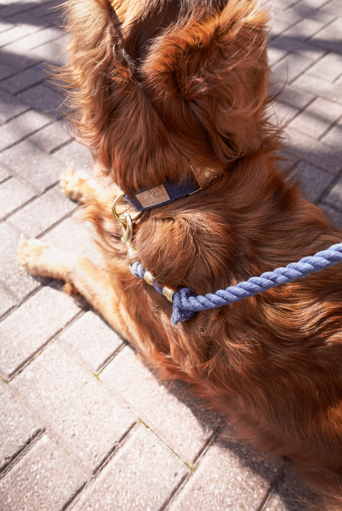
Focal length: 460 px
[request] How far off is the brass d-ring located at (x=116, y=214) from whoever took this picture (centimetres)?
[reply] 58.4 cm
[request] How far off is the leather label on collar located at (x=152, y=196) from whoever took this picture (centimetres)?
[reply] 53.1 cm
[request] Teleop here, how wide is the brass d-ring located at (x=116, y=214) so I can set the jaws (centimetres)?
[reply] 3.6 cm
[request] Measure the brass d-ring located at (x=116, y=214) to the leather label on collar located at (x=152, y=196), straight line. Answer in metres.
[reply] 0.074 m
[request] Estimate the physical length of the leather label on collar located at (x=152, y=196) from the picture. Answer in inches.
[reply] 1.4 in
